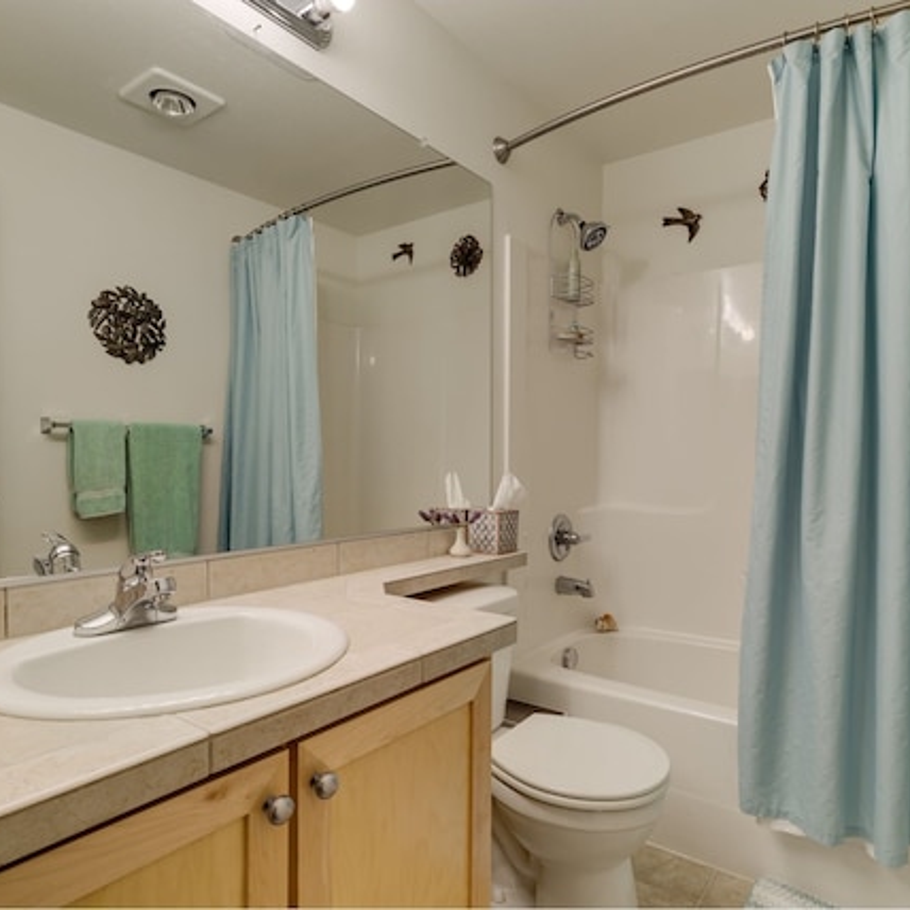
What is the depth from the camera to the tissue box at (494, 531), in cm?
175.3
